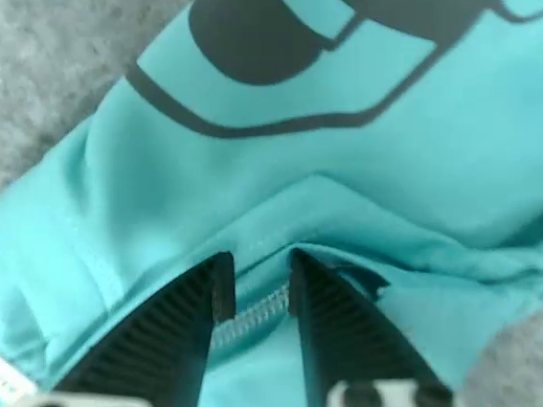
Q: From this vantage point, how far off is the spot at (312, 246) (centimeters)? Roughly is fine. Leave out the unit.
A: 13
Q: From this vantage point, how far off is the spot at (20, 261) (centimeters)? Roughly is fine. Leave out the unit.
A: 13
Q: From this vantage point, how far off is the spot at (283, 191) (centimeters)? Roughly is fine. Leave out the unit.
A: 13
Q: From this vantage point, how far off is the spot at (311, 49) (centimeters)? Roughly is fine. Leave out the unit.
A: 12
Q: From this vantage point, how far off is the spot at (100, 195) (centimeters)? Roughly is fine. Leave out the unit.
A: 12
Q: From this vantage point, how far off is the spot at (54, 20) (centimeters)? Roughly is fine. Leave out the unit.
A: 12
